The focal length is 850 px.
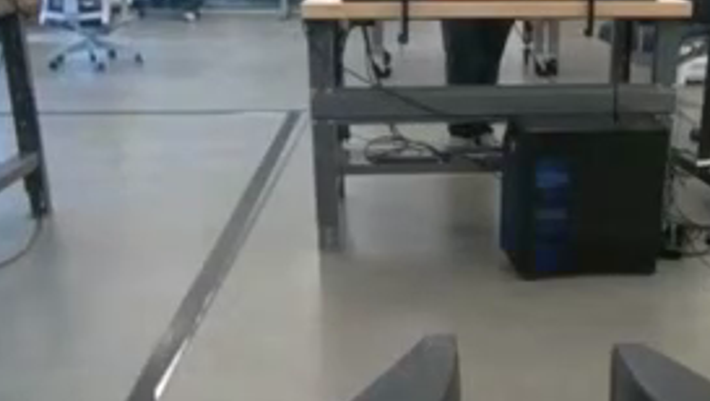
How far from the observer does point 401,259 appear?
2.390 metres

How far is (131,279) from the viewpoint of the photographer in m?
2.345

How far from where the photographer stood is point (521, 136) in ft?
7.065

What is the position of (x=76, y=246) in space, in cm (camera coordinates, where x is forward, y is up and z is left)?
(259.0, -13.7, 80.4)

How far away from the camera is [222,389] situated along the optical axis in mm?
1792

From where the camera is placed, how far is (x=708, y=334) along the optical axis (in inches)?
74.23

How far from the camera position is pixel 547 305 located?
208.3 cm

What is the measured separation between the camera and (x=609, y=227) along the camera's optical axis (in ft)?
7.330

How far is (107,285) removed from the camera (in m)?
2.318

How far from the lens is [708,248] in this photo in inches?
92.40

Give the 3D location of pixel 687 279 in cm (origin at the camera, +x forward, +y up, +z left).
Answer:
(216.3, -21.3, -89.4)

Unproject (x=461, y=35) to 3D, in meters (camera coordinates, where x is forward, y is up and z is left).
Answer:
(2.217, 0.433, -0.287)
